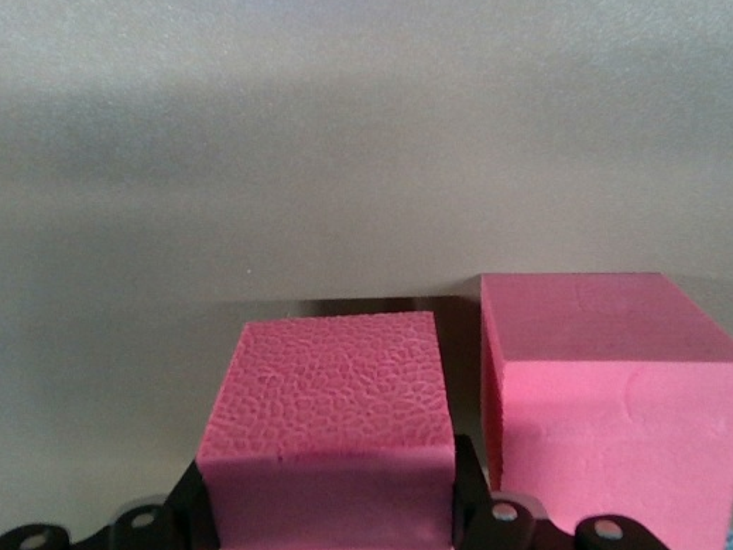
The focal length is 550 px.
Q: distance camera the spot at x=343, y=166
In mm, please.
A: 181 mm.
Q: distance camera the spot at x=249, y=84
In mm, please.
A: 175 mm.
Q: distance camera the red block at x=332, y=388
In mm, please.
A: 146 mm.
Q: distance camera the spot at x=418, y=429
In mm, please.
A: 130 mm.
Q: distance camera the spot at x=639, y=440
In mm, please.
A: 138 mm.
